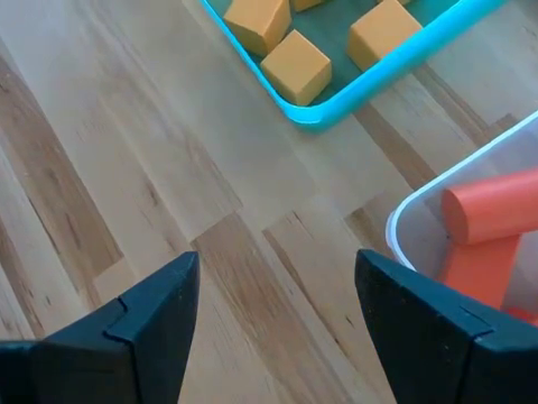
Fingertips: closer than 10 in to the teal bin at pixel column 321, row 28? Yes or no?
yes
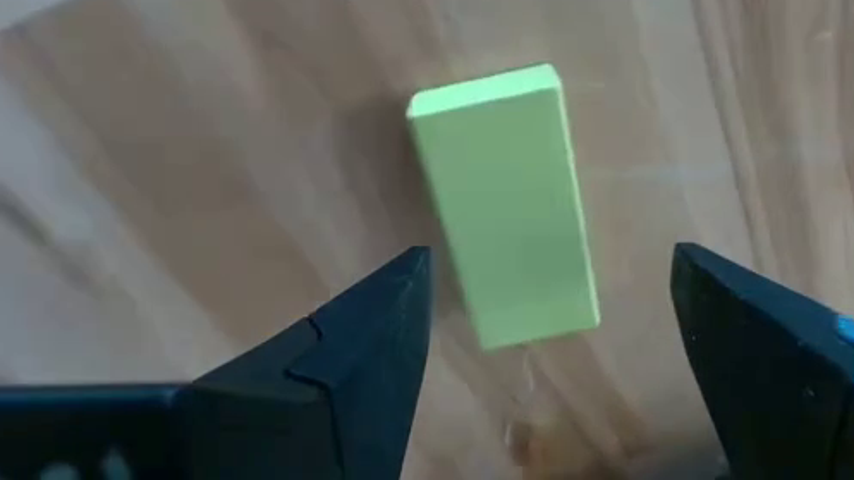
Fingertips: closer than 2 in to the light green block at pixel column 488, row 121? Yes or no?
yes
